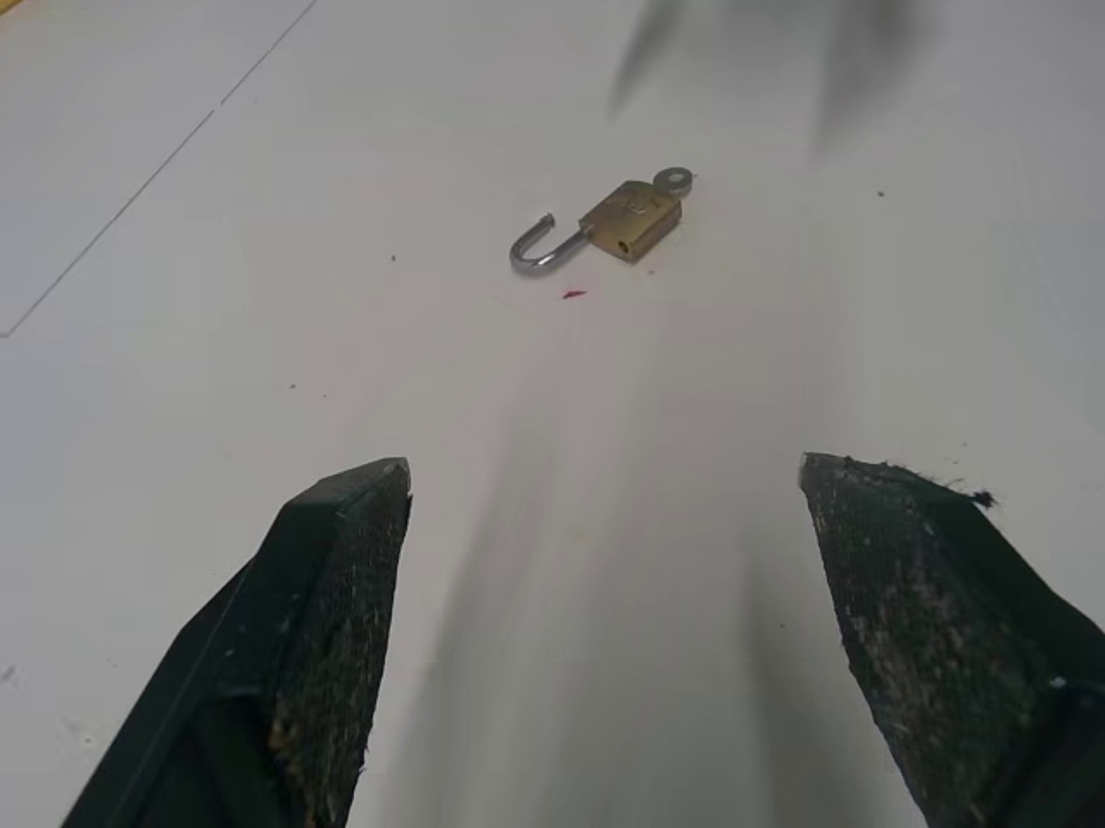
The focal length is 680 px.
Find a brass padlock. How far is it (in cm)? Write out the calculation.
Position in the image: (639, 214)
Edges: (516, 269), (679, 201)
Size in pixels = √((679 - 516)² + (269 - 201)²) = 177 px
True size ≈ 5.4 cm
Distance from the camera = focal length · true size / size in pixels = 680 · 5.4 / 177 = 20.7 cm
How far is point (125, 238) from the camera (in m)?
0.283
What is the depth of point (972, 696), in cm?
6.4
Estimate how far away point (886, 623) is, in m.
0.079
